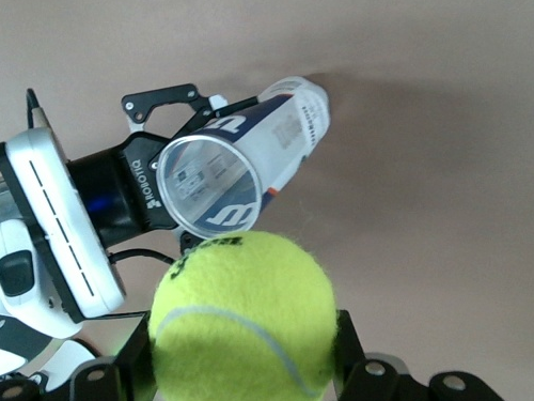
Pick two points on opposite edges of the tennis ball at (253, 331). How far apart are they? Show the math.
Physical size ≈ 6.2 cm
Endpoints: (148, 331), (336, 331)
Apparent size = 336 − 148 = 188 px
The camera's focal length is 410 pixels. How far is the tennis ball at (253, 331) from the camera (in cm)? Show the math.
Depth = focal length × physical size ÷ apparent size = 410 × 6.2 ÷ 188 = 13.5 cm
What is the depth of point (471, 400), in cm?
9.7
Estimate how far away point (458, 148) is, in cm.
39.6
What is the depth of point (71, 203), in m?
0.26
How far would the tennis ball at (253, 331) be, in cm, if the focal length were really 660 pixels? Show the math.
Depth = focal length × physical size ÷ apparent size = 660 × 6.2 ÷ 188 = 21.8 cm
